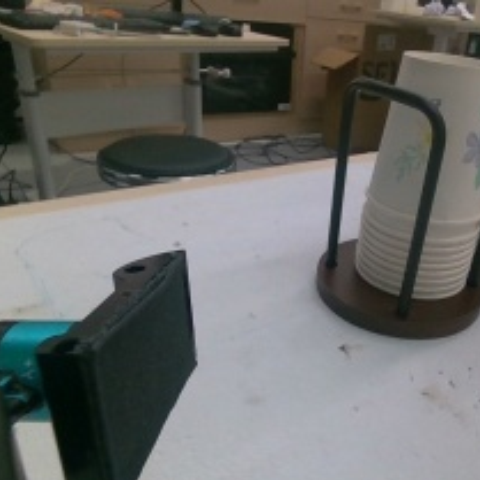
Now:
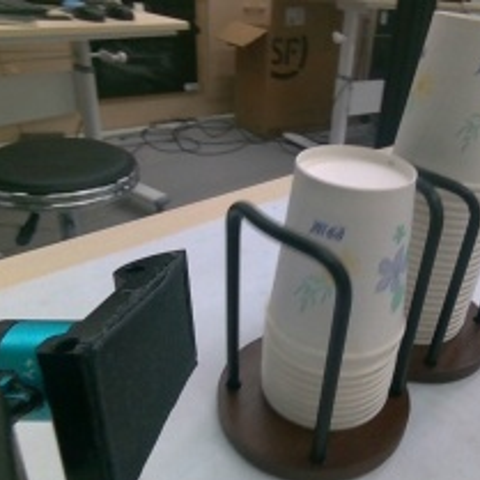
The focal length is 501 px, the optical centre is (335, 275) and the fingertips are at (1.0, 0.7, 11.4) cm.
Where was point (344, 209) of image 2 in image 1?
[442, 83]
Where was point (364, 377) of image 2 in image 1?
[447, 247]
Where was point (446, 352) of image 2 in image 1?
out of view
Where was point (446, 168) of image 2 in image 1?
out of view
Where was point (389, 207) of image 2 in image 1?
[479, 86]
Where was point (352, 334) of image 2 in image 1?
[439, 199]
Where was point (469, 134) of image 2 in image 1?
out of view
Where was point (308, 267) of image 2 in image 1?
[408, 136]
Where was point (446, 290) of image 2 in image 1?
out of view
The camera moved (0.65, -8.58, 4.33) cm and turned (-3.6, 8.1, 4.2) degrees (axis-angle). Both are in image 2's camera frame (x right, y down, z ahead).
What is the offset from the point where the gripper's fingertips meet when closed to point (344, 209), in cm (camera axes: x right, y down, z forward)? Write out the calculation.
Same point in image 1: (442, 83)
Lens distortion: small
Without the rotation = (442, 83) rotated by (3.6, -8.1, -4.2) degrees = (356, 45)
Shift in y = 45 − 209 = -164 px
Pixels from centre = 45 − 275 = -230 px
Depth = (focal length × move down − pixels from centre × move ahead) ÷ shift = (501 × (-8.58) − (-230) × 4.33) ÷ (-164) = (-4298.58 − (-995.9)) ÷ (-164) = -3302.68 ÷ (-164) = 20.1 cm
Right of the camera = (x − centre x) × depth ÷ focal length = (344 − 335) × 20.1 ÷ 501 = 0.4 cm
Down from the camera = (y − centre y) × depth ÷ focal length = (209 − 275) × 20.1 ÷ 501 = -2.6 cm
Offset = (right, down, depth) − fingertips = (0.4, -2.6, 20.1) − (1.0, 0.7, 11.4) = (-0.6, -3.3, 8.7) cm
Between the fingers? no
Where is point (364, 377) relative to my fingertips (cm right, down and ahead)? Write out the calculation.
Same point in image 1: (447, 247)
Lens distortion: small
Without the rotation = (447, 247) rotated by (3.6, -8.1, -4.2) degrees = (371, 211)
Shift in y = 211 − 377 = -166 px
Pixels from centre = 211 − 275 = -64 px
Depth = (focal length × move down − pixels from centre × move ahead) ÷ shift = (501 × (-8.58) − (-64) × 4.33) ÷ (-166) = (-4298.58 − (-277.12)) ÷ (-166) = -4021.46 ÷ (-166) = 24.2 cm
Right of the camera = (x − centre x) × depth ÷ focal length = (364 − 335) × 24.2 ÷ 501 = 1.4 cm
Down from the camera = (y − centre y) × depth ÷ focal length = (377 − 275) × 24.2 ÷ 501 = 4.9 cm
Offset = (right, down, depth) − fingertips = (1.4, 4.9, 24.2) − (1.0, 0.7, 11.4) = (0.4, 4.2, 12.8) cm
Between the fingers? no
